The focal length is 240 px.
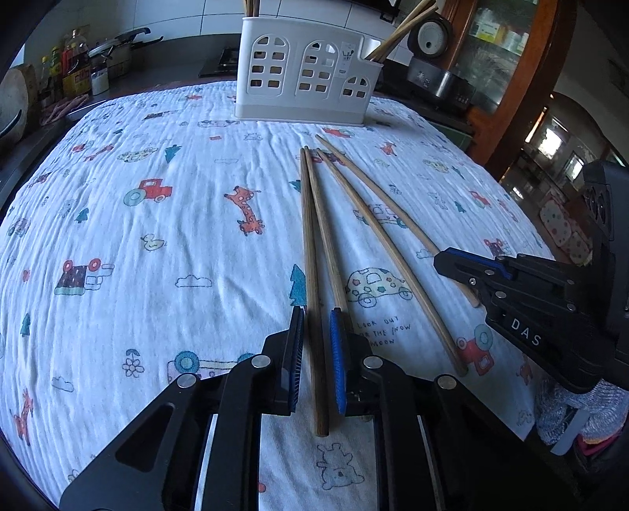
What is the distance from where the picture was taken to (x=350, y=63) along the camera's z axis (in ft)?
0.78

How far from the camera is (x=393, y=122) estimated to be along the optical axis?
1.295ft

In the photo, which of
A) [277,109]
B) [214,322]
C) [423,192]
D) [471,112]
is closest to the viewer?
[214,322]

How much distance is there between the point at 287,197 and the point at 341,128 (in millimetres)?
185

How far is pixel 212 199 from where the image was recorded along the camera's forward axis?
16.8 cm

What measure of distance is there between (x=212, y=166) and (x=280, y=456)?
8.65 inches

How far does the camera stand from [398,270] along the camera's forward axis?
161 millimetres

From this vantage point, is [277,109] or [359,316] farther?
[277,109]

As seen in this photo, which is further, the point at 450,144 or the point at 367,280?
the point at 450,144

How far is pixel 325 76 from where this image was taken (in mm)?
247

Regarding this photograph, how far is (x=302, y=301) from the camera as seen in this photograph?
13.4 centimetres

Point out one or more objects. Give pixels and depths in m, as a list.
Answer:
- shared cloth (157,244): 0.133 m

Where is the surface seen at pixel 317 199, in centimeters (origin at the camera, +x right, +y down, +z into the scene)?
(0.0, -4.2, 18.3)

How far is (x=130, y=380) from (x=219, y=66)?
0.86m

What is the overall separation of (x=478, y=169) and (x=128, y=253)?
0.50 metres

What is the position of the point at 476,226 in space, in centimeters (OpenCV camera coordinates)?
(17.7, -3.1, 22.7)

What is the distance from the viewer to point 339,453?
0.280 feet

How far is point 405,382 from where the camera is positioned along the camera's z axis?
0.200 ft
